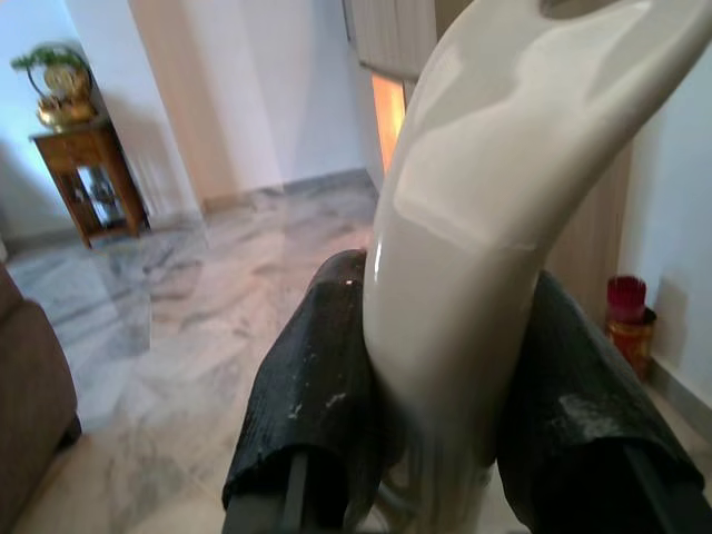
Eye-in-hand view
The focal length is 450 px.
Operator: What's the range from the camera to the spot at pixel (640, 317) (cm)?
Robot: approx. 98.3 cm
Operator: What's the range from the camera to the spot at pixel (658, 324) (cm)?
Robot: approx. 102.8 cm
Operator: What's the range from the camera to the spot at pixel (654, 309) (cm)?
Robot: approx. 103.2 cm
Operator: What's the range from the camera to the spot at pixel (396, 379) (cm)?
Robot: approx. 6.0 cm
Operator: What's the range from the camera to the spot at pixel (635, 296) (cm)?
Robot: approx. 97.7 cm
